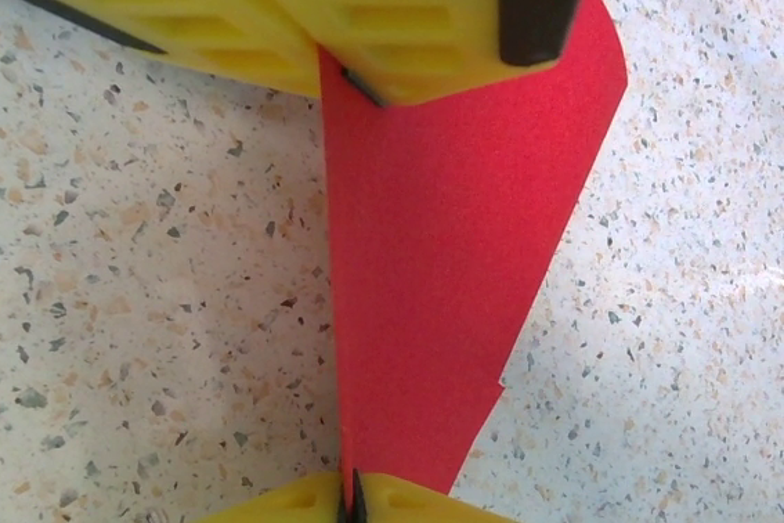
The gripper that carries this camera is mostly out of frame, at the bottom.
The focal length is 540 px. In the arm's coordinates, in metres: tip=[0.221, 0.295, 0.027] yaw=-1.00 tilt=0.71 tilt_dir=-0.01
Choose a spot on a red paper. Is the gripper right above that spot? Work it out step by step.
Red paper: pixel (454, 190)
Spot straight below the gripper: (312, 479)
Error right in the image: about 0.032 m
Error up in the image: about 0.063 m
Image right, in the arm's axes = (cos(yaw), sin(yaw)) = (cos(-1.00), sin(-1.00)) = (0.540, -0.841)
Image up, in the arm's axes = (-sin(yaw), cos(yaw)) = (0.841, 0.540)
Move = error right * image right + error up * image up = 0.032 * (0.540, -0.841) + 0.063 * (0.841, 0.540) = (0.070, 0.007) m
Target = tip + move = (0.221, 0.295) + (0.070, 0.007) = (0.291, 0.302) m
Length of the move = sqrt(0.070^2 + 0.007^2) = 0.070 m
Lined up (within 0.02 m)? 0.070 >= 0.02, so no
